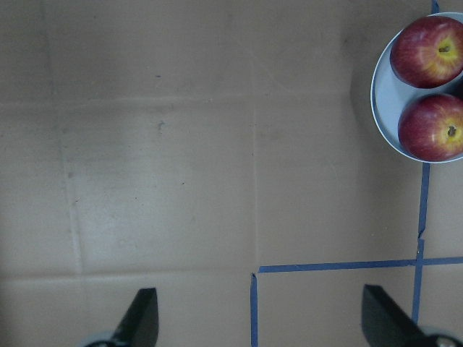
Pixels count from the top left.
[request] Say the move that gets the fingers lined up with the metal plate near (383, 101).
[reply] 180 mm to the right; 125 mm up
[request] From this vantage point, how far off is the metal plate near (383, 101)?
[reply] 429 mm
